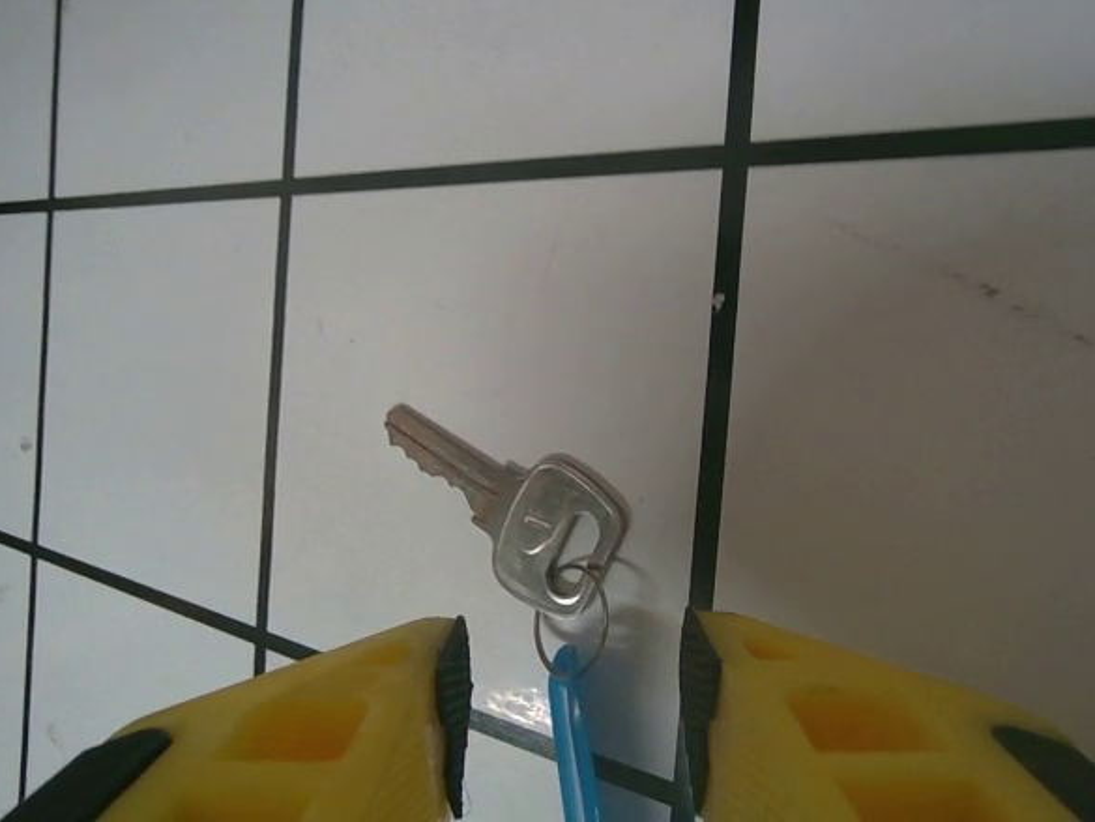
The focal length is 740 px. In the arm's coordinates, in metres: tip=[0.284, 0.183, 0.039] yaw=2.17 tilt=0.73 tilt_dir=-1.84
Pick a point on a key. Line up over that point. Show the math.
Key: at (523, 508)
Where the gripper would land: (662, 606)
Gap right in the picture ≈ -0.025 m
Gap up in the picture ≈ 0.015 m
Picture right, in the arm's axes = (cos(yaw), sin(yaw)) = (cos(2.17), sin(2.17)) = (-0.564, 0.826)
Picture up, in the arm's axes = (-sin(yaw), cos(yaw)) = (-0.826, -0.564)
Move = gap right · picture right + gap up · picture up = -0.025 · (-0.564, 0.826) + 0.015 · (-0.826, -0.564) = (0.002, -0.029) m
Goal = tip + move = (0.284, 0.183) + (0.002, -0.029) = (0.286, 0.154) m
Length of the move = √(0.002² + (-0.029)²) = 0.029 m
Already lined up (within 0.02 m)? 0.029 ≥ 0.02, so no
